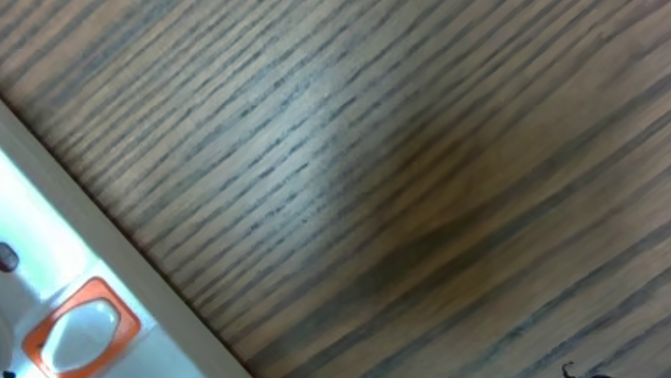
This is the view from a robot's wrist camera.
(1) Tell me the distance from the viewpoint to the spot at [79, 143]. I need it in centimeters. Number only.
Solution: 14.0
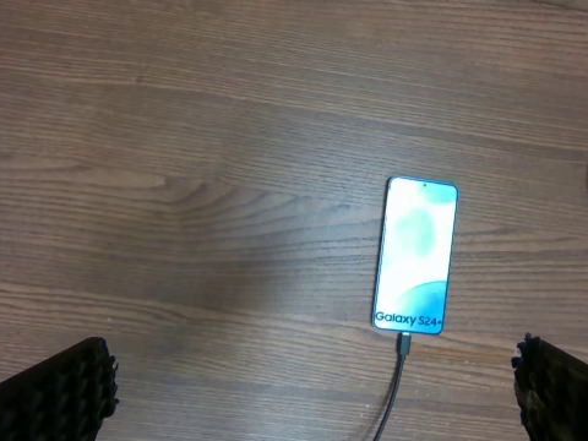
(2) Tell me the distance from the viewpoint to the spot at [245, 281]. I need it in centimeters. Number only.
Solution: 40.1
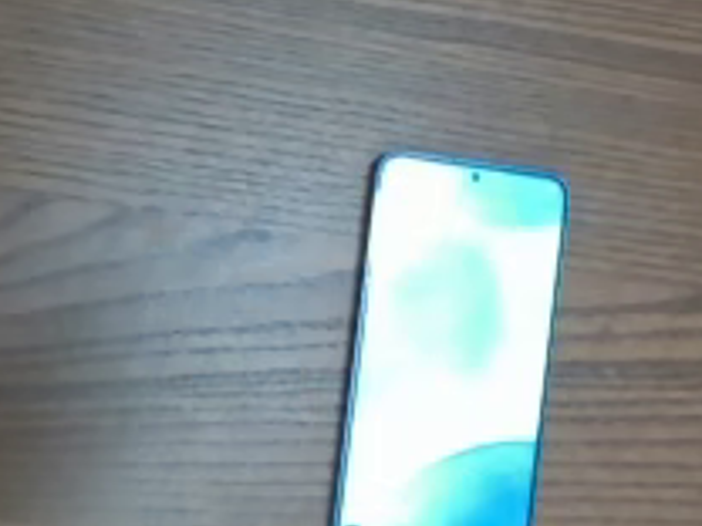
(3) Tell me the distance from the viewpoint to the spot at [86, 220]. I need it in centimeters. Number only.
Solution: 39.4
